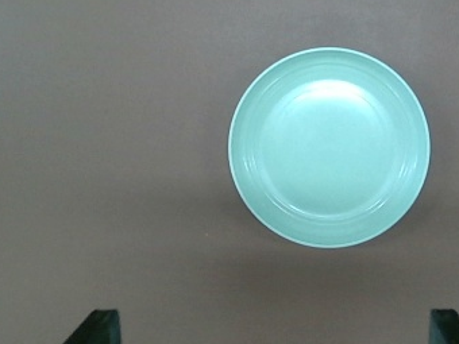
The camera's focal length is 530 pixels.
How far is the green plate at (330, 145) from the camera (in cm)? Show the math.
True size ≈ 19.7 cm
Opposite edges: (258, 218), (399, 77)
Size in the image = √((399 - 258)² + (218 - 77)²) = 199 px
Distance = focal length · true size / size in the image = 530 · 19.7 / 199 = 52.5 cm
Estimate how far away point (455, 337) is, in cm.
12.9
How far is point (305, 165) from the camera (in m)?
0.535
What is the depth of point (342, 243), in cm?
51.8
